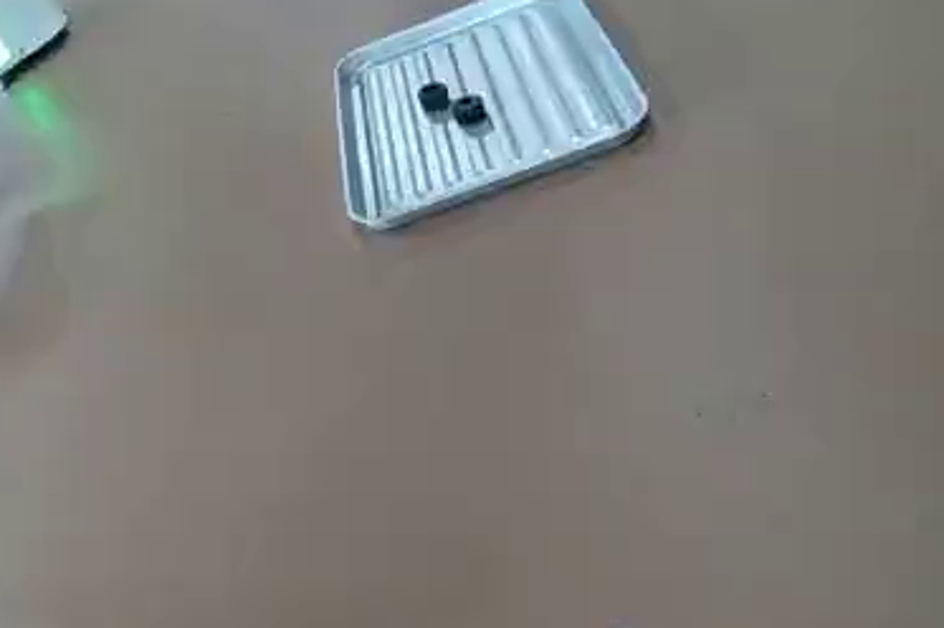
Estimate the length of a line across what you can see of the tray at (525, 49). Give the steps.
True span ~ 19.9 cm
Opposite edges: (341, 153), (613, 48)
Span in the image = sqrt((613 - 341)**2 + (153 - 48)**2) = 292 px
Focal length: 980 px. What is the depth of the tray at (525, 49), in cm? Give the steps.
Depth = focal length * true span / span in the image = 980 * 19.9 / 292 = 66.8 cm
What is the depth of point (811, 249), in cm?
47.3
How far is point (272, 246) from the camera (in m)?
0.65
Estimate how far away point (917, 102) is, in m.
0.53
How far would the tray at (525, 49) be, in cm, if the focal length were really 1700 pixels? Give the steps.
Depth = focal length * true span / span in the image = 1700 * 19.9 / 292 = 115.9 cm
